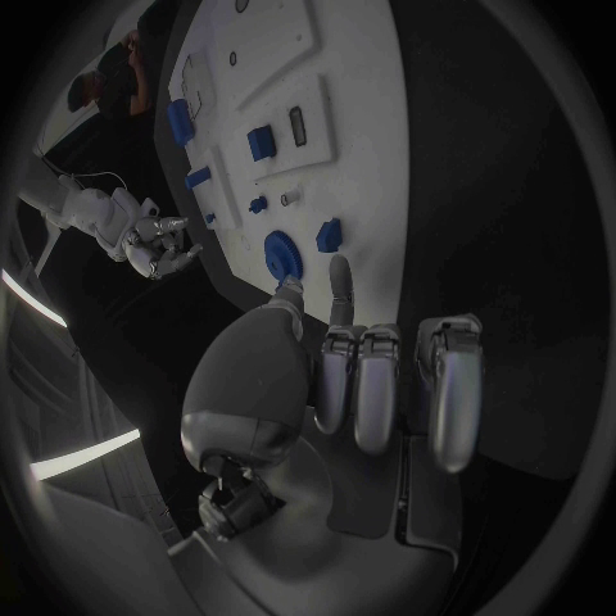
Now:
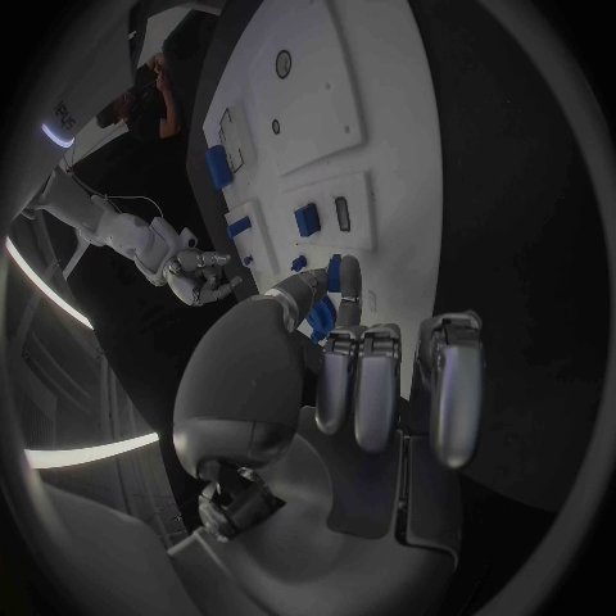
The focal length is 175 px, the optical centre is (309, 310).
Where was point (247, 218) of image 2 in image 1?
[206, 168]
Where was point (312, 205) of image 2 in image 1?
[267, 127]
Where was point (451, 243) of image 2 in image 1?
[420, 138]
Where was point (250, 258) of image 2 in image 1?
[213, 216]
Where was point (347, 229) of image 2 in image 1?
[303, 142]
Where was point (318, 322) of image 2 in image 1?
[281, 269]
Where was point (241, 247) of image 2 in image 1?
[203, 202]
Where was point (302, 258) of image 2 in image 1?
[262, 199]
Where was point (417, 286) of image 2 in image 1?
[386, 196]
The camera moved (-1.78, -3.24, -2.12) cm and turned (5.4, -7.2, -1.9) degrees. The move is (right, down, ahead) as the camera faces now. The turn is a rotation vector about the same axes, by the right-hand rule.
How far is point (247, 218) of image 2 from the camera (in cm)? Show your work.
Match in image 1: (206, 168)
Lens distortion: too large to triangulate
Estimated depth ≈ 23.3 cm
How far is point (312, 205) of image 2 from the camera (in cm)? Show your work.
Match in image 1: (267, 127)
Lens distortion: too large to triangulate
Estimated depth ≈ 13.9 cm
